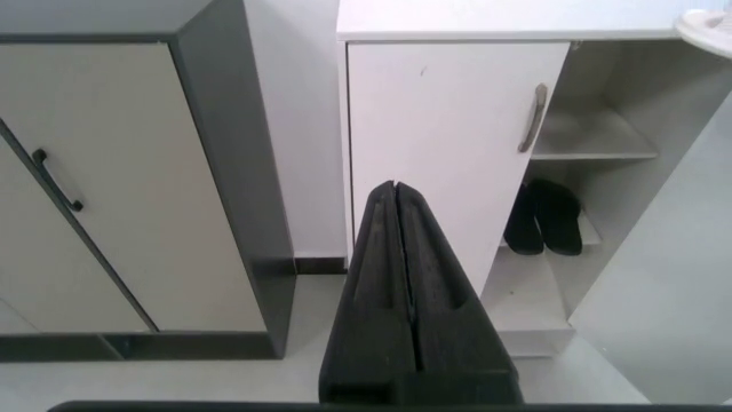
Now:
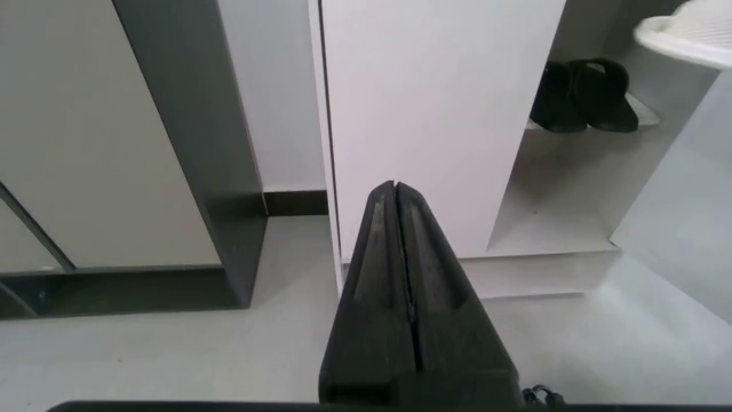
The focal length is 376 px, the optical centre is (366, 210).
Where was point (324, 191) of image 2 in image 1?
[343, 256]
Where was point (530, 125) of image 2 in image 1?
[502, 243]
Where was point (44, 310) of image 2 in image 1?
[128, 355]
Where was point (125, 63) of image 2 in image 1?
[219, 223]
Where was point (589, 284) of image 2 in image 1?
[556, 350]
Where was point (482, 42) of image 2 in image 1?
[460, 215]
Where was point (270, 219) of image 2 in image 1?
[298, 276]
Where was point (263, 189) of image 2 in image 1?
[294, 254]
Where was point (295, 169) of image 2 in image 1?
[321, 242]
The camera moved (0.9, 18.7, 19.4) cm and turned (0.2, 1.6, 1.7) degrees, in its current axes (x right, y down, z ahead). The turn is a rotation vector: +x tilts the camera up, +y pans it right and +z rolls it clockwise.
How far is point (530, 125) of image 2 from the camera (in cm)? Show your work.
Match in image 1: (502, 243)
Lens distortion: small
Without the rotation = (502, 243) rotated by (-0.2, -1.6, -1.7) degrees = (491, 240)
Disparity in y = 240 − 125 = 115 px
Pixels from centre = 240 − 210 = 30 px
Depth = (focal length × move down − pixels from centre × move ahead) / disparity = (376 × 18.7 − 30 × 19.4) / 115 = (7031.2 − 582) / 115 = 6449.2 / 115 = 56.1 cm
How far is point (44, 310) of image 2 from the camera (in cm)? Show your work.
Match in image 1: (128, 355)
Lens distortion: small
Without the rotation = (128, 355) rotated by (-0.2, -1.6, -1.7) degrees = (117, 366)
Disparity in x = 117 − 44 = 73 px
Pixels from centre = 117 − 366 = -249 px
Depth = (focal length × move right − pixels from centre × move ahead) / disparity = (376 × 0.9 − (-249) × 19.4) / 73 = (338.4 − (-4830.6)) / 73 = 5169 / 73 = 70.8 cm
